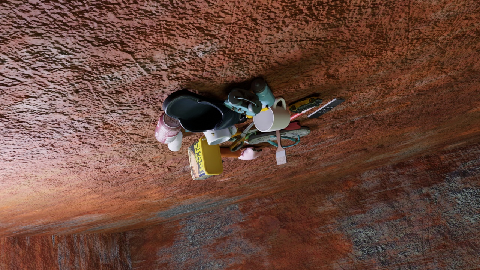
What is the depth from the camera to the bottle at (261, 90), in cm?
89.8
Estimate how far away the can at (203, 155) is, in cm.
122.1
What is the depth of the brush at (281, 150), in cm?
121.9
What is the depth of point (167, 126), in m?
0.93
